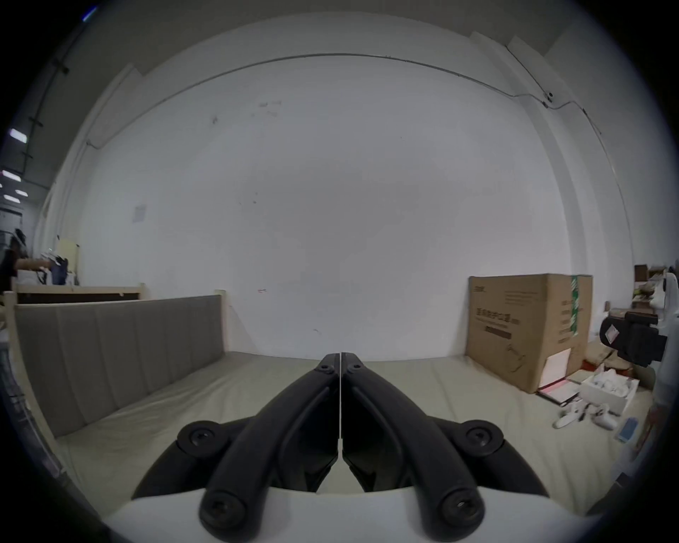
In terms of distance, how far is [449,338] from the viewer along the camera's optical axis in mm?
1078

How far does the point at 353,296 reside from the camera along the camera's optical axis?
3.621 ft

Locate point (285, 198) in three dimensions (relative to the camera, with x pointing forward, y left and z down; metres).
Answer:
(1.138, 0.326, -0.449)

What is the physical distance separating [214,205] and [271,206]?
1.433 ft

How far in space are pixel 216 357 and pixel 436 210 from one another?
1.566 m

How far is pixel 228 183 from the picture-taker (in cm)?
115.2

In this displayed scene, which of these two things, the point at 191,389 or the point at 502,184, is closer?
the point at 191,389

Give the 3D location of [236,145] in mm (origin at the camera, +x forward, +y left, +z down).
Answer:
(1169, 763, -945)

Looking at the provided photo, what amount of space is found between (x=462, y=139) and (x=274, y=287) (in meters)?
1.711

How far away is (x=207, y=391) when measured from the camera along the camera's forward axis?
58.3cm

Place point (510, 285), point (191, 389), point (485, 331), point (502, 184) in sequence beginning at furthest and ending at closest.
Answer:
point (502, 184) > point (485, 331) > point (510, 285) > point (191, 389)

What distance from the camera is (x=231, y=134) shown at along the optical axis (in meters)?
1.177

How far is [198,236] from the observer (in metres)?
1.137

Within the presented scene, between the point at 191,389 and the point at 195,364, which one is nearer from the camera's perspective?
the point at 191,389

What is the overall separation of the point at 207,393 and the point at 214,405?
9.2 centimetres

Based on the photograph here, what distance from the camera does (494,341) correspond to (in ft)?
2.604

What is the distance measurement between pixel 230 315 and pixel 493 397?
4.639 ft

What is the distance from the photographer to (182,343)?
67.9 centimetres

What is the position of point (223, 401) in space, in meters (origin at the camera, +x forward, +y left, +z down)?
(0.549, 0.420, 0.464)

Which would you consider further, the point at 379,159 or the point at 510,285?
the point at 379,159

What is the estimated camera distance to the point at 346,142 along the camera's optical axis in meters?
1.152

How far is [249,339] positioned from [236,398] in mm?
544

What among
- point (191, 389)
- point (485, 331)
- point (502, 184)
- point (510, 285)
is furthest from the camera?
point (502, 184)
